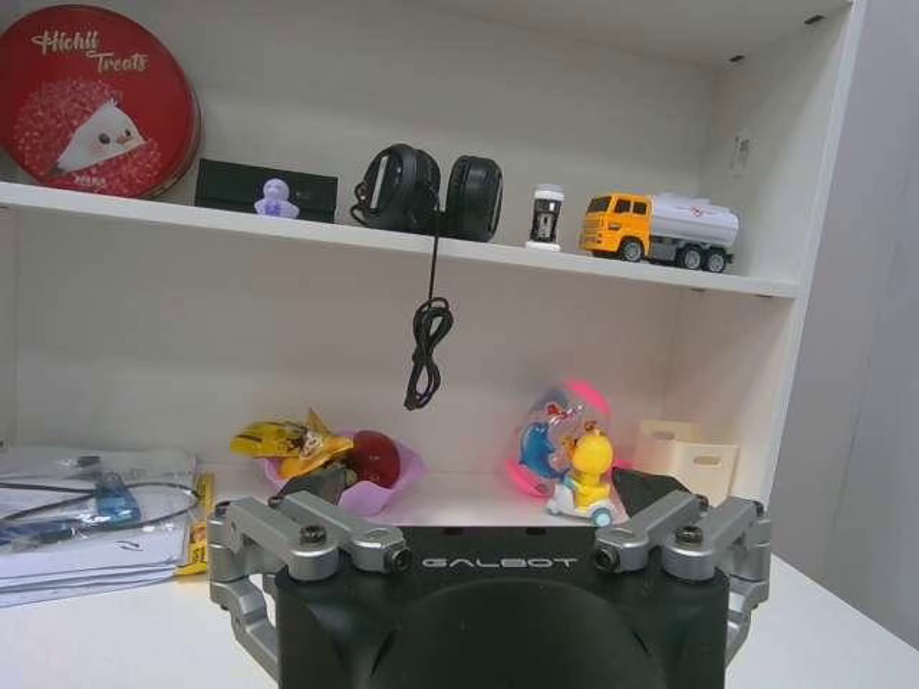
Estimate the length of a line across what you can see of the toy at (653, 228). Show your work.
Real span ≈ 19.6 cm
Edge pixels: (584, 220), (734, 238)
Span in pixels = √((734 − 584)² + (238 − 220)²) = 151 px
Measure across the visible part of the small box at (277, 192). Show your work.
Real span ≈ 16.1 cm
Edge pixels: (196, 182), (334, 200)
Span in pixels = √((334 − 196)² + (200 − 182)²) = 139 px
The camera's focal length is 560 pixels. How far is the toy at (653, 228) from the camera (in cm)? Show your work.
Distance = focal length × real span / span in pixels = 560 × 19.6 / 151 = 72.7 cm
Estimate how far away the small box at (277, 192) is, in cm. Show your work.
Distance = focal length × real span / span in pixels = 560 × 16.1 / 139 = 64.9 cm
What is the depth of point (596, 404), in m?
0.794
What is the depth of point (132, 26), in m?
0.638
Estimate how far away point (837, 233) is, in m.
1.005
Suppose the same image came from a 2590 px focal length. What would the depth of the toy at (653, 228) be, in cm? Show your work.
Distance = focal length × real span / span in pixels = 2590 × 19.6 / 151 = 336.2 cm
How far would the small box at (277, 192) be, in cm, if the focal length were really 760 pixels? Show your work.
Distance = focal length × real span / span in pixels = 760 × 16.1 / 139 = 88.0 cm
